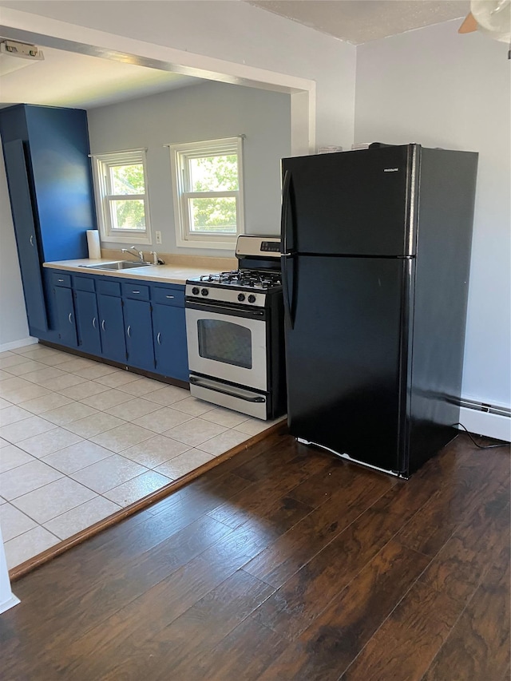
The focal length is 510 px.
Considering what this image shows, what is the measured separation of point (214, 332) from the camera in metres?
3.48

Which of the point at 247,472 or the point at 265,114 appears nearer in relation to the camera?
the point at 247,472

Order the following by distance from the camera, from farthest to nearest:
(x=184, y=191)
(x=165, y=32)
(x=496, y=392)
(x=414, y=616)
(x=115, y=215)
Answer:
1. (x=115, y=215)
2. (x=184, y=191)
3. (x=496, y=392)
4. (x=165, y=32)
5. (x=414, y=616)

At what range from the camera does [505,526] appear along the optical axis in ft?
7.43

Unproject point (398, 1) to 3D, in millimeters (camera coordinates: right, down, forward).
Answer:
(695, -1645, 2480)

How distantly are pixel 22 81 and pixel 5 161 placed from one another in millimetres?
1400

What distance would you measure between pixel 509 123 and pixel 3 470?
333cm

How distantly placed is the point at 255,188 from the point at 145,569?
2.85 meters

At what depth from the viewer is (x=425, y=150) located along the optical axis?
91.4 inches

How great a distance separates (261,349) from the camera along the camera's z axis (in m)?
3.20

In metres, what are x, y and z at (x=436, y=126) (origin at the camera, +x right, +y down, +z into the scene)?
(1.06, -1.25, 2.99)

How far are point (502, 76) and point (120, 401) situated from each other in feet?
10.4

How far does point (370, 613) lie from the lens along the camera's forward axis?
1.81m

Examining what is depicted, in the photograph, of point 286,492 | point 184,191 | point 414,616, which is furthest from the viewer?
point 184,191

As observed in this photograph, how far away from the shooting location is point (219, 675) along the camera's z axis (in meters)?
1.58

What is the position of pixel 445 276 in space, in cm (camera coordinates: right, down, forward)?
(100, -34, 269)

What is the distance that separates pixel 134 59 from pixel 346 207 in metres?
1.15

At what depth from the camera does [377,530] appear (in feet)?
7.43

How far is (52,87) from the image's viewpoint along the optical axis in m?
4.03

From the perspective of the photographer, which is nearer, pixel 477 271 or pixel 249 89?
pixel 477 271

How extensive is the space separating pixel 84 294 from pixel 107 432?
180 centimetres

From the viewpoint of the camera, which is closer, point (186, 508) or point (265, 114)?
point (186, 508)

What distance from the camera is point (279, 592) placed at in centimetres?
192
